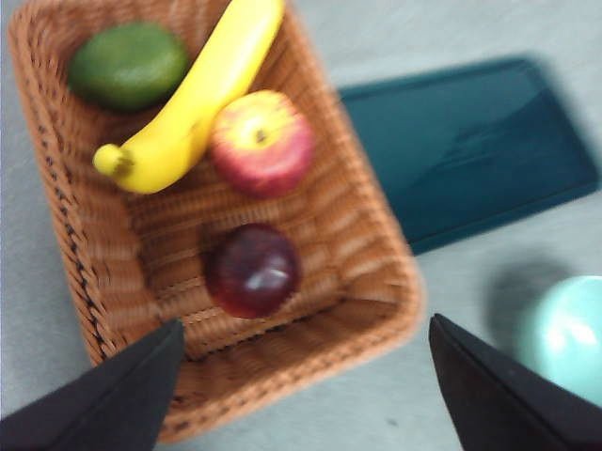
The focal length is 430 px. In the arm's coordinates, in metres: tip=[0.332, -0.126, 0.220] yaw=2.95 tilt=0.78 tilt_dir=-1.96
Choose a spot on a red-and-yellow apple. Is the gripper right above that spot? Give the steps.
Red-and-yellow apple: at (261, 143)
Spot straight below the gripper: (265, 368)
Gap right in the picture ≈ -0.010 m
Gap up in the picture ≈ 0.136 m
Picture right, in the arm's axes = (cos(yaw), sin(yaw)) = (cos(2.95), sin(2.95)) = (-0.982, 0.190)
Picture up, in the arm's axes = (-sin(yaw), cos(yaw)) = (-0.190, -0.982)
Move = gap right × picture right + gap up × picture up = -0.010 × (-0.982, 0.190) + 0.136 × (-0.190, -0.982) = (-0.016, -0.135) m
New position = tip + move = (0.332, -0.126) + (-0.016, -0.135) = (0.316, -0.261) m
Length of the move = √((-0.016)² + (-0.135)²) = 0.136 m
Lined up (within 0.02 m)? 0.136 ≥ 0.02, so no
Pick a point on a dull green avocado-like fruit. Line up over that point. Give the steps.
Dull green avocado-like fruit: at (128, 64)
Spot straight below the gripper: (265, 368)
Gap right in the picture ≈ -0.099 m
Gap up in the picture ≈ 0.192 m
Picture right, in the arm's axes = (cos(yaw), sin(yaw)) = (cos(2.95), sin(2.95)) = (-0.982, 0.190)
Picture up, in the arm's axes = (-sin(yaw), cos(yaw)) = (-0.190, -0.982)
Move = gap right × picture right + gap up × picture up = -0.099 × (-0.982, 0.190) + 0.192 × (-0.190, -0.982) = (0.061, -0.207) m
New position = tip + move = (0.332, -0.126) + (0.061, -0.207) = (0.393, -0.333) m
Length of the move = √(0.061² + (-0.207)²) = 0.216 m
Lined up already (within 0.02 m)? 0.216 ≥ 0.02, so no
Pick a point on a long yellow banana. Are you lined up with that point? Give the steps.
Long yellow banana: at (203, 89)
Spot straight below the gripper: (265, 368)
Gap right in the picture ≈ -0.050 m
Gap up in the picture ≈ 0.183 m
Picture right, in the arm's axes = (cos(yaw), sin(yaw)) = (cos(2.95), sin(2.95)) = (-0.982, 0.190)
Picture up, in the arm's axes = (-sin(yaw), cos(yaw)) = (-0.190, -0.982)
Move = gap right × picture right + gap up × picture up = -0.050 × (-0.982, 0.190) + 0.183 × (-0.190, -0.982) = (0.014, -0.189) m
New position = tip + move = (0.332, -0.126) + (0.014, -0.189) = (0.346, -0.315) m
Length of the move = √(0.014² + (-0.189)²) = 0.190 m
Lined up (within 0.02 m)? 0.190 ≥ 0.02, so no
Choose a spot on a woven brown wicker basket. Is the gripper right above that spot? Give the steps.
Woven brown wicker basket: at (66, 187)
Spot straight below the gripper: (265, 368)
Gap right in the picture ≈ -0.120 m
Gap up in the picture ≈ 0.099 m
Picture right, in the arm's axes = (cos(yaw), sin(yaw)) = (cos(2.95), sin(2.95)) = (-0.982, 0.190)
Picture up, in the arm's axes = (-sin(yaw), cos(yaw)) = (-0.190, -0.982)
Move = gap right × picture right + gap up × picture up = -0.120 × (-0.982, 0.190) + 0.099 × (-0.190, -0.982) = (0.099, -0.120) m
New position = tip + move = (0.332, -0.126) + (0.099, -0.120) = (0.431, -0.246) m
Length of the move = √(0.099² + (-0.120)²) = 0.156 m
Lined up (within 0.02 m)? 0.156 ≥ 0.02, so no
